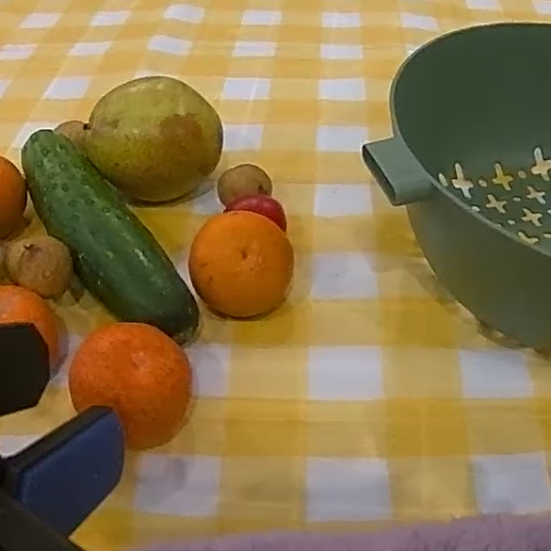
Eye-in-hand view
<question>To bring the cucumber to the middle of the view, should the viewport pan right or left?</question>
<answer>left</answer>
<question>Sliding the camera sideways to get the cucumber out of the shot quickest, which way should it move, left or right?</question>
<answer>right</answer>
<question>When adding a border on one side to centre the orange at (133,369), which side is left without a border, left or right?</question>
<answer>right</answer>
